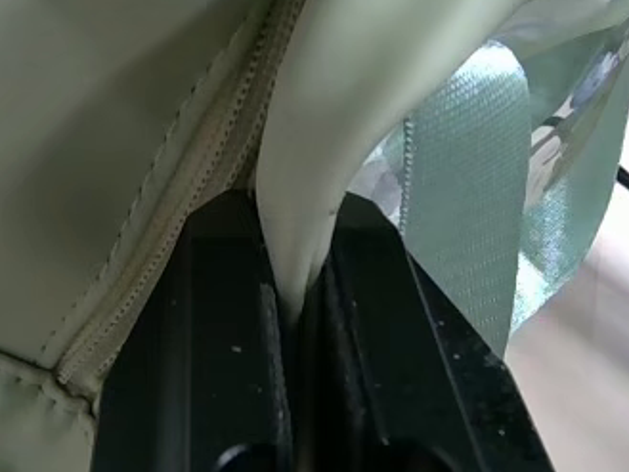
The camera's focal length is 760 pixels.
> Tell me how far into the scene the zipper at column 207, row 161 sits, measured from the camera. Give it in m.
0.091
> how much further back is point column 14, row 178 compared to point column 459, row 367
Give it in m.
0.030
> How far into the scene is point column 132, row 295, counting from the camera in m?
0.099
